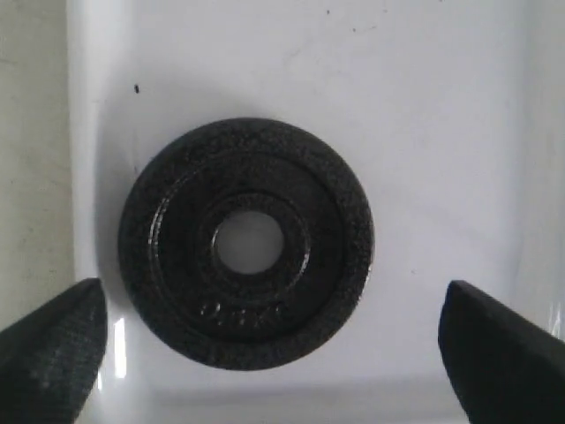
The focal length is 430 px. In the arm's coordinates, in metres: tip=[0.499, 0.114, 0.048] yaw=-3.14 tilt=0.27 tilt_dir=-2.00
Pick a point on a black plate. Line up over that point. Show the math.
Black plate: at (246, 244)
Where the gripper would land: (265, 269)
Offset right in the picture: about -0.007 m
Offset up in the picture: about 0.007 m
Picture right, in the arm's axes = (cos(yaw), sin(yaw)) = (cos(-3.14), sin(-3.14)) = (-1.000, -0.002)
Picture up, in the arm's axes = (-sin(yaw), cos(yaw)) = (0.002, -1.000)
Move = offset right * picture right + offset up * picture up = -0.007 * (-1.000, -0.002) + 0.007 * (0.002, -1.000) = (0.007, -0.007) m
Goal = tip + move = (0.499, 0.114) + (0.007, -0.007) = (0.506, 0.107) m
Length of the move = sqrt(0.007^2 + (-0.007)^2) = 0.010 m
Lined up before moving (within 0.02 m)? 0.010 < 0.02, so yes
